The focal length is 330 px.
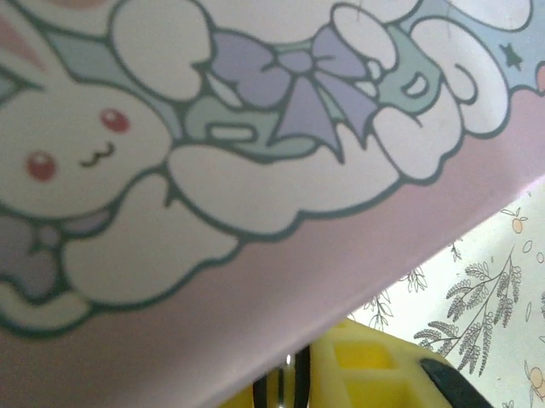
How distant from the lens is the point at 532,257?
17.5cm

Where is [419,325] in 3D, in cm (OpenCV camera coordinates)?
(5.8, 4.9, 13.2)

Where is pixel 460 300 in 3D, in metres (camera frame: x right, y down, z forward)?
(0.082, 0.042, 0.145)

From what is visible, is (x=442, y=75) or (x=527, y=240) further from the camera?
(x=527, y=240)

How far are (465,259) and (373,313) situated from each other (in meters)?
0.060

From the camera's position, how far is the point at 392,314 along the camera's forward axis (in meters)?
0.128

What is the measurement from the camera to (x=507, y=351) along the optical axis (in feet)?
0.494

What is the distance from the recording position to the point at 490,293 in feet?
0.508

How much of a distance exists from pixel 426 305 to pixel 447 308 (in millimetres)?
13

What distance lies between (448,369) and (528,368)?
0.135 m

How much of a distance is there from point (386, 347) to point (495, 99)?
0.173 ft

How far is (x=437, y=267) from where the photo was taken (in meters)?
0.144

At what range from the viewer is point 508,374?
148 mm

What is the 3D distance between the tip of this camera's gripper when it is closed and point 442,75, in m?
0.073

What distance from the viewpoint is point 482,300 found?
15.1 cm

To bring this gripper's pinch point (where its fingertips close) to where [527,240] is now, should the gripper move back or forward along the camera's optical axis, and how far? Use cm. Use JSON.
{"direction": "forward", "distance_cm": 8.3}

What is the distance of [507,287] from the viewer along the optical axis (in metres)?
0.161

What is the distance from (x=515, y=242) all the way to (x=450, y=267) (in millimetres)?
54

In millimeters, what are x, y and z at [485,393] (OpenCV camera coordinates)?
(34, 31, 53)

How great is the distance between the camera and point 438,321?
0.137 metres

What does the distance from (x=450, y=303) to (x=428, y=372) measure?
9.7 centimetres
